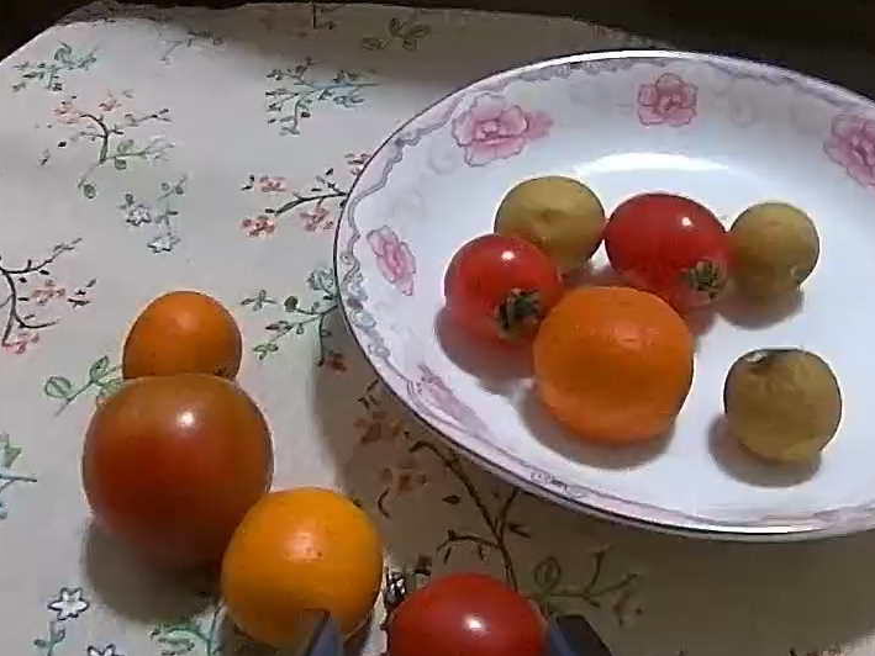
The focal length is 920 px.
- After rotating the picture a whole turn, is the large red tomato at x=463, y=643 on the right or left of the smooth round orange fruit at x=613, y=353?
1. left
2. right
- 1
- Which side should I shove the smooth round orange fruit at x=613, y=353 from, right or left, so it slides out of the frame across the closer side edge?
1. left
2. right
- 1
